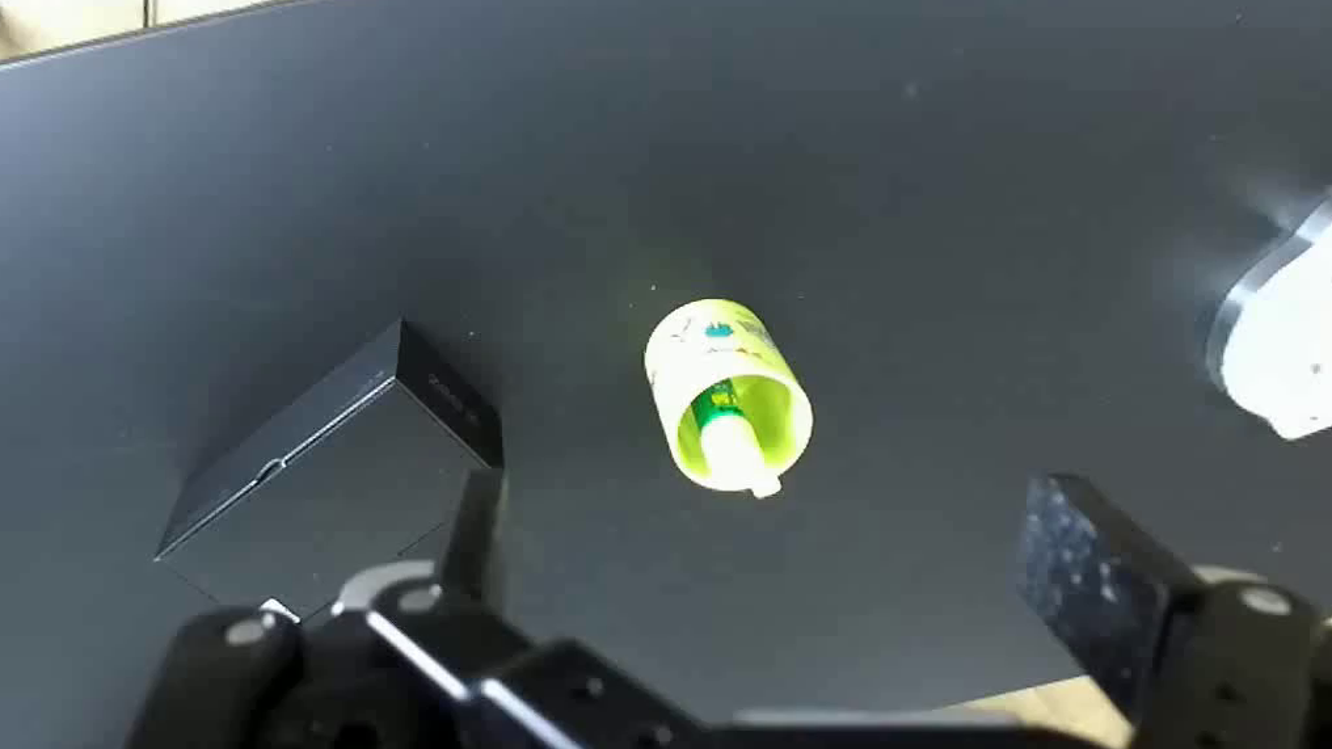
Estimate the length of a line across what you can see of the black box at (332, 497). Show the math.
Real size ≈ 21.0 cm
Opposite edges: (208, 593), (473, 391)
Apparent size = √((473 - 208)² + (593 - 391)²) = 333 px
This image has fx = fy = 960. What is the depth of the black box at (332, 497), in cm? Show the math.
Depth = focal length × real size / apparent size = 960 × 21.0 / 333 = 60.5 cm
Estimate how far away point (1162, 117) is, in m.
0.605
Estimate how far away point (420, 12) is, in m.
0.518
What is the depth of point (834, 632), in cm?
81.9
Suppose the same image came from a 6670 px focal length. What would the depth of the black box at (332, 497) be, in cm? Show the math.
Depth = focal length × real size / apparent size = 6670 × 21.0 / 333 = 420.6 cm
